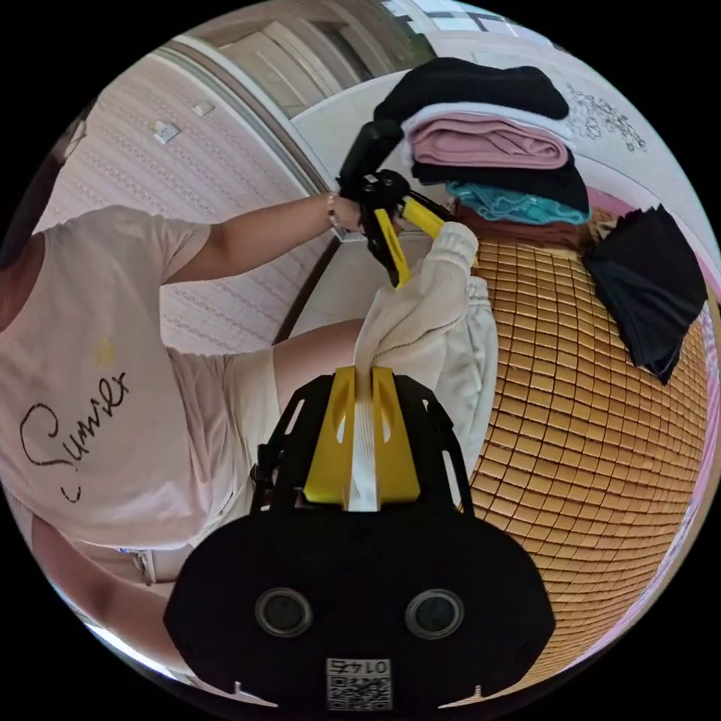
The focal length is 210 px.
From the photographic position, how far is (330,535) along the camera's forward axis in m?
0.043

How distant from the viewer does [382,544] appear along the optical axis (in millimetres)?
41

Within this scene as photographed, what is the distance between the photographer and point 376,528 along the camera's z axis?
0.147ft

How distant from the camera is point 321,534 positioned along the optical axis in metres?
0.043

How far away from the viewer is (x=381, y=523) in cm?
4.6

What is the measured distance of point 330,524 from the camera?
4.6 centimetres

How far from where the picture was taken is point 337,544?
0.134ft

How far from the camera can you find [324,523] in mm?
46

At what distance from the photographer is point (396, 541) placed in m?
0.041
